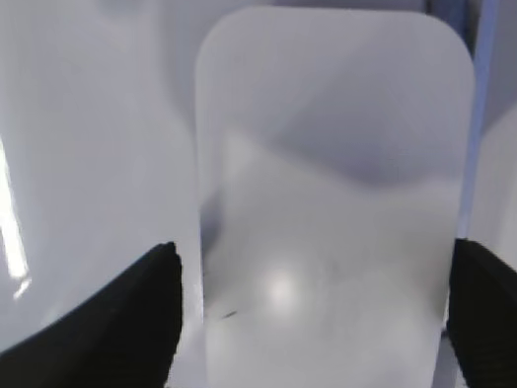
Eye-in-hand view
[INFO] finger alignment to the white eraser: right 0.4 centimetres and up 2.5 centimetres
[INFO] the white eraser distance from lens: 11.1 centimetres
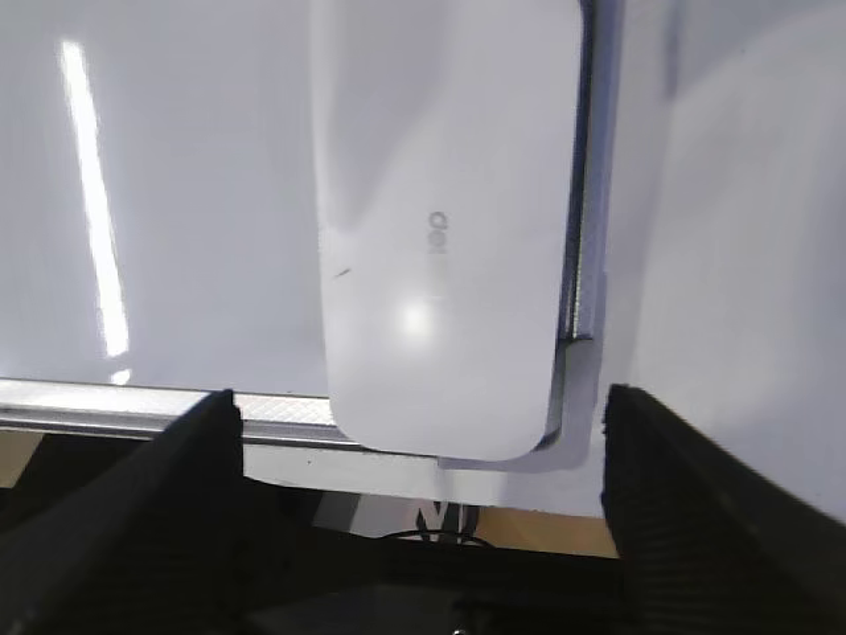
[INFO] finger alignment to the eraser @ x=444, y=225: right 0.7 centimetres and up 2.4 centimetres
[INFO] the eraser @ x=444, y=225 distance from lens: 15.6 centimetres
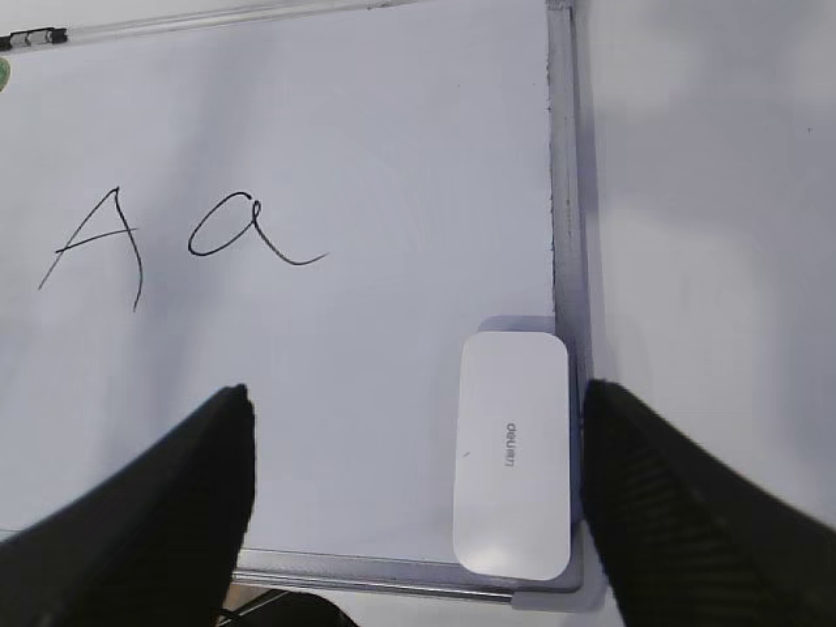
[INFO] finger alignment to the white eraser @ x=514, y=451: right 5.6 centimetres and down 14.7 centimetres
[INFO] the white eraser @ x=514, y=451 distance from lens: 34.3 centimetres
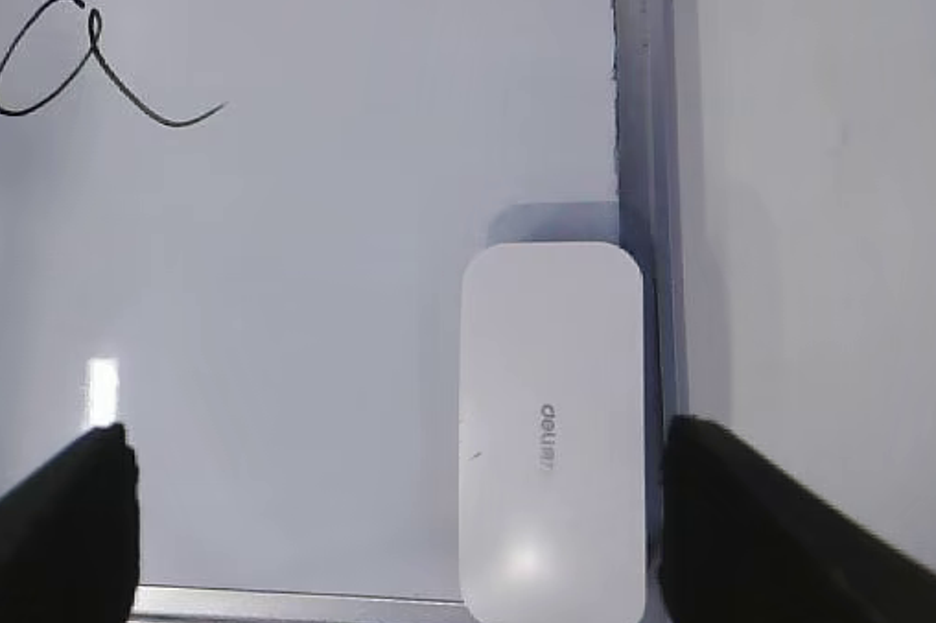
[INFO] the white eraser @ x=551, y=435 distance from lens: 29.6 centimetres
